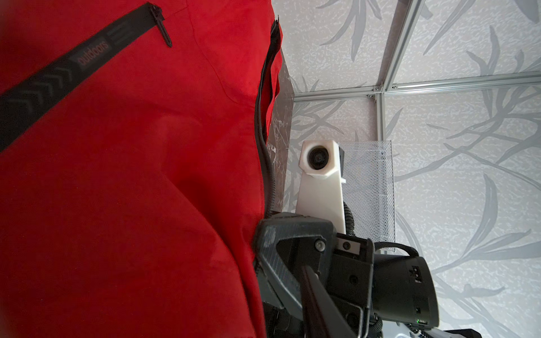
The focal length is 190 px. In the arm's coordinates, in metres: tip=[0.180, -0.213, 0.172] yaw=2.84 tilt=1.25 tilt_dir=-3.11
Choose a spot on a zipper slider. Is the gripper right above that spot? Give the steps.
Zipper slider: pixel (160, 27)
Spot straight below the gripper: (87, 234)
Error right in the image ≈ 0.079 m
Error up in the image ≈ 0.164 m
Image right, in the arm's axes = (cos(yaw), sin(yaw)) = (cos(2.84), sin(2.84)) = (-0.955, 0.297)
Image up, in the arm's axes = (-sin(yaw), cos(yaw)) = (-0.297, -0.955)
Move = error right * image right + error up * image up = 0.079 * (-0.955, 0.297) + 0.164 * (-0.297, -0.955) = (-0.124, -0.133) m
Goal = tip + move = (0.180, -0.213) + (-0.124, -0.133) = (0.056, -0.346) m
Distance to move = sqrt((-0.124)^2 + (-0.133)^2) = 0.182 m
Lined up (within 0.02 m)? 0.182 >= 0.02, so no
